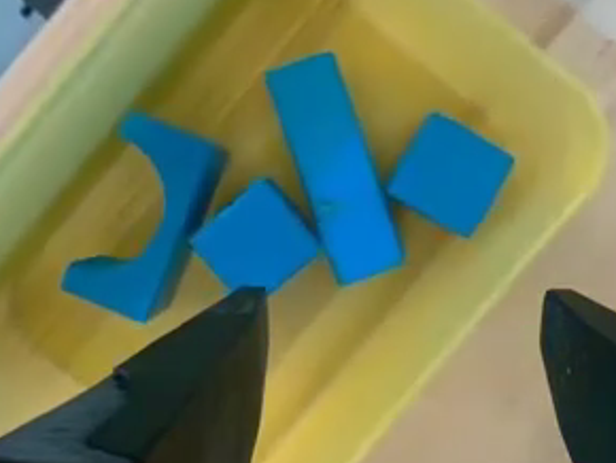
[request] What would you say the width of the blue block at (323, 136) is?
[reply] 2.3 cm.
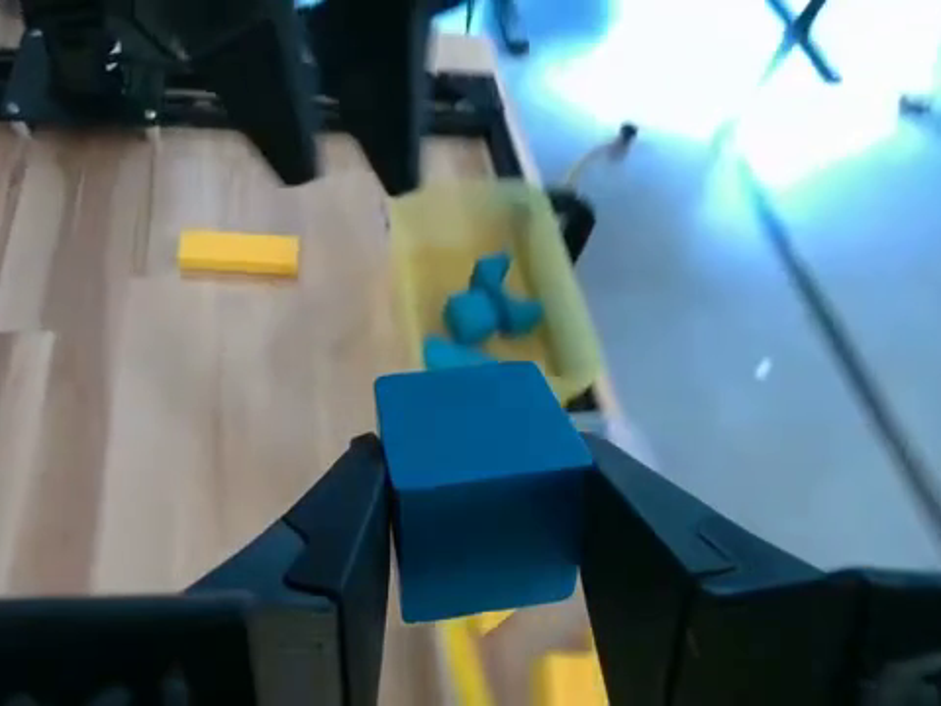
[request] What would you say the width of the small blue cube at (489, 457) is?
A. 1.0 cm B. 1.6 cm C. 4.6 cm D. 2.7 cm
[reply] D.
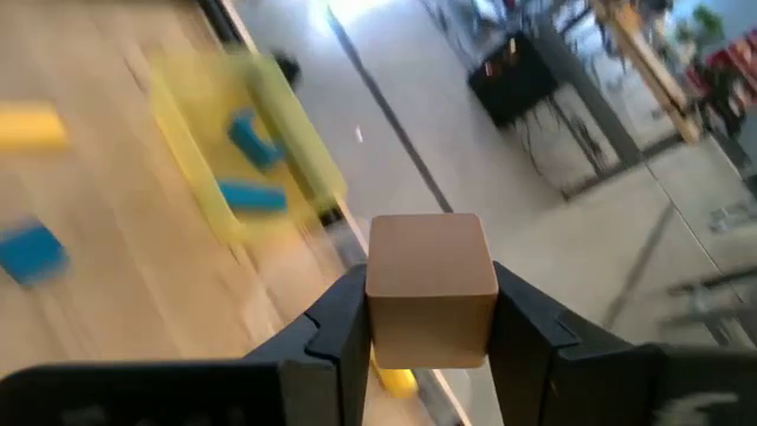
[request] What would you say the width of the tan cube is?
[reply] 2.9 cm.
